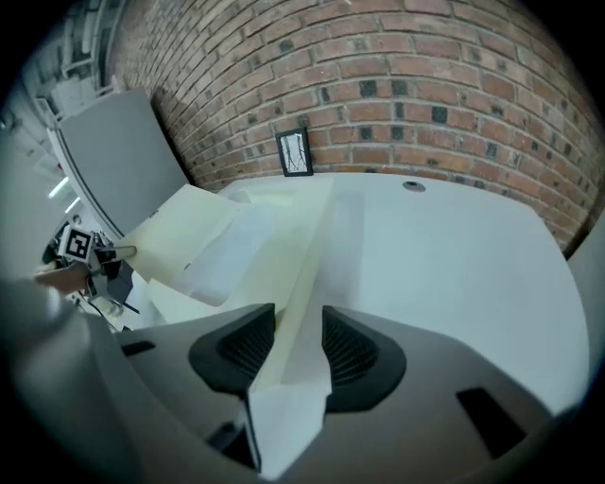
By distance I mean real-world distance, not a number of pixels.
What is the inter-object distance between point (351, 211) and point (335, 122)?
0.28 meters

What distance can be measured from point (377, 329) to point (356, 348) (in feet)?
0.05

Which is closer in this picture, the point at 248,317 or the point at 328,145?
the point at 248,317

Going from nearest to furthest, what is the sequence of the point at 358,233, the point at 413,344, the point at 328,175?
the point at 413,344 < the point at 358,233 < the point at 328,175

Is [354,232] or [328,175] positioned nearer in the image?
[354,232]

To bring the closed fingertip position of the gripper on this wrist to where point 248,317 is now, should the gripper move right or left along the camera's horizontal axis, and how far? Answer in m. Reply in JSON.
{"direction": "left", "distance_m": 0.027}

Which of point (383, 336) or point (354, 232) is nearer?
point (383, 336)

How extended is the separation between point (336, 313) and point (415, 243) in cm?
18.6

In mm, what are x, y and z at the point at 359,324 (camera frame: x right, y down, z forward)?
(36, 52, 75)

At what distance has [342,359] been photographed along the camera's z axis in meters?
0.08

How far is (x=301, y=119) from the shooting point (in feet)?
1.17

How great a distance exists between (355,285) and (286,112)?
49.5 cm

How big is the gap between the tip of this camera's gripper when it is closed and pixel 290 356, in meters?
0.08

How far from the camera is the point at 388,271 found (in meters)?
0.17

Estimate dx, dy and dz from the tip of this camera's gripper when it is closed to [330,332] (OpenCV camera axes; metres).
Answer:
(0.030, 0.017, -0.013)

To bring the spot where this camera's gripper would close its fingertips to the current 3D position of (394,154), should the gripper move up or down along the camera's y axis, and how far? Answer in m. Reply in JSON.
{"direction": "up", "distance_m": 0.286}

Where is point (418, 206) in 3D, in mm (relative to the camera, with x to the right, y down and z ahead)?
(242, -65, 238)

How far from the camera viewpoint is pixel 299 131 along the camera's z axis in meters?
0.37

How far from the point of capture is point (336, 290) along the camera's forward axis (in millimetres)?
172

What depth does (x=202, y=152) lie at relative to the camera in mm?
604

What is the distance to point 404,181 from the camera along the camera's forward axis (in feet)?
1.03

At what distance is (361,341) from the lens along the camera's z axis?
6.4 centimetres

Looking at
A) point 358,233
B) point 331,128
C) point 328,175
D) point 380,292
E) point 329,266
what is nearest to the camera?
point 380,292

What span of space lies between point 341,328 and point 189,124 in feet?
3.10

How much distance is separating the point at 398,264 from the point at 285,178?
0.45m

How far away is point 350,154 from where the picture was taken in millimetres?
379

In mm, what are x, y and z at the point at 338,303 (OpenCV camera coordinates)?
(47, 79, 159)
